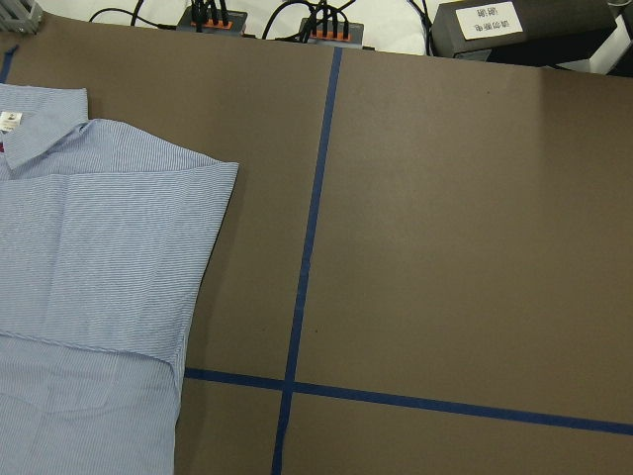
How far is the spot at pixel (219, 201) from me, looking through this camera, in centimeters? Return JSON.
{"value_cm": 50.2}
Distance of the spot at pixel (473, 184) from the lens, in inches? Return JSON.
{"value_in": 20.2}
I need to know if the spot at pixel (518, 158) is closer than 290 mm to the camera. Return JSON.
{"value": false}
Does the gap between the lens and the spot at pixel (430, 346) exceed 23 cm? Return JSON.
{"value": true}
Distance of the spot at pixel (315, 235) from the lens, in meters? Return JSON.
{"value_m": 0.499}
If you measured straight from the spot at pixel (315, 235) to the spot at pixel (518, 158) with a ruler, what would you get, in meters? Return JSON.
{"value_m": 0.249}
